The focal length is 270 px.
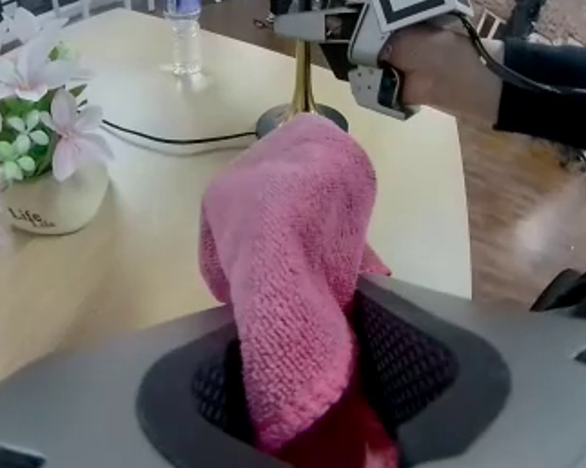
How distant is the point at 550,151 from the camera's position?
1839mm

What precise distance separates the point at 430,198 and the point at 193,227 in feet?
1.02

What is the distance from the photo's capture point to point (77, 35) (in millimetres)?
469

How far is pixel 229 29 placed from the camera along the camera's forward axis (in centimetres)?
219.8

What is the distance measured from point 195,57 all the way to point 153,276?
390 mm

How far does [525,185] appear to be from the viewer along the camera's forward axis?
1.55m

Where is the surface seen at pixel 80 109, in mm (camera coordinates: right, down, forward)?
(-189, -93, 190)

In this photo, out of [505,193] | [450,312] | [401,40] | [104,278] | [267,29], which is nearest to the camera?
[450,312]

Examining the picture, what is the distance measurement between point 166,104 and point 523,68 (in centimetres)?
47.3

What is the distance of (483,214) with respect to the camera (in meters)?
1.39

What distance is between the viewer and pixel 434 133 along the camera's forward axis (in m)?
0.45

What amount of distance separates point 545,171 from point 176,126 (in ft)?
8.39

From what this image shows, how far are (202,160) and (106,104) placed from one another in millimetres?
216

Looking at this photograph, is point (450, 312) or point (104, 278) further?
point (104, 278)

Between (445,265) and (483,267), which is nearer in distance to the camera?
(445,265)

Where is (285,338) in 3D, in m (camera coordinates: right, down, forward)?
(-0.002, 0.029, 0.078)

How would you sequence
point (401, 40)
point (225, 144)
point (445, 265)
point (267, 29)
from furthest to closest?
point (267, 29) → point (225, 144) → point (445, 265) → point (401, 40)

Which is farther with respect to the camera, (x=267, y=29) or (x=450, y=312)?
(x=267, y=29)

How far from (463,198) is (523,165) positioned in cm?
203.4

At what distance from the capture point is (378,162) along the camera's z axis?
38.6 cm

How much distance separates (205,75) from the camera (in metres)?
0.45

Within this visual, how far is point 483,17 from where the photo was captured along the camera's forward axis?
2802mm

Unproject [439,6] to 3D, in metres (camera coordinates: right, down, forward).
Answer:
(0.108, -0.157, 0.134)
